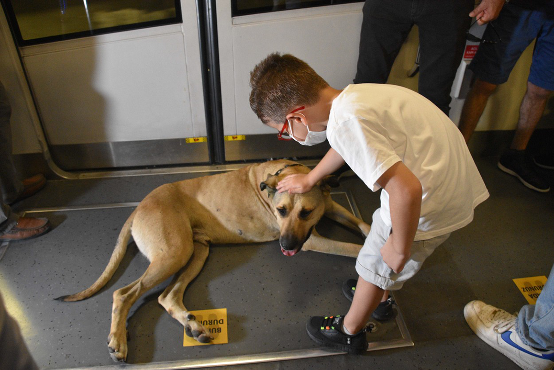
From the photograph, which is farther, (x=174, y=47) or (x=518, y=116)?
(x=518, y=116)

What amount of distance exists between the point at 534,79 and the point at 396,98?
2.52 m

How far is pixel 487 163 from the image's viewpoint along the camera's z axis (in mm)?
3754

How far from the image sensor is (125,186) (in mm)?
3451

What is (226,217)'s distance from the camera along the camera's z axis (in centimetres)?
263

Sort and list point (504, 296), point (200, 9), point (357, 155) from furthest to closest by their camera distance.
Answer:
point (200, 9) → point (504, 296) → point (357, 155)

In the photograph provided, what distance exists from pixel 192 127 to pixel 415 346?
2630 mm

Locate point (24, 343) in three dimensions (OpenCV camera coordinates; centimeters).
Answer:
(-72, 45, 102)

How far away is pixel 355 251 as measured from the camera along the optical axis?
257cm

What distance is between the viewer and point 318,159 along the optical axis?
3775 millimetres

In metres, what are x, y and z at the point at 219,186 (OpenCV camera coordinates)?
(-0.43, 0.01, 2.67)

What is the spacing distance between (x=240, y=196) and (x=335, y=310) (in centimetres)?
102

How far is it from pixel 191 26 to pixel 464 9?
82.8 inches

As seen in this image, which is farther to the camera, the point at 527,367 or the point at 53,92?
the point at 53,92

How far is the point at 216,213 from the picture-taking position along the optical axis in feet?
8.64

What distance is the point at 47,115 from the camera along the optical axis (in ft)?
11.0

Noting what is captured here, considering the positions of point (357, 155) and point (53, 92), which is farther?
point (53, 92)

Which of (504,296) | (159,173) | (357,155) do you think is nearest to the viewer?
(357,155)

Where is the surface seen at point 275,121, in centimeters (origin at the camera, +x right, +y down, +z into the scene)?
(-1, -30, 169)

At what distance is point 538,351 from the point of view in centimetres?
189

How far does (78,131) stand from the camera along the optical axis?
3.46 metres

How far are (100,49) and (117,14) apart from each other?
32cm

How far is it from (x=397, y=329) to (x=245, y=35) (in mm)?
2532
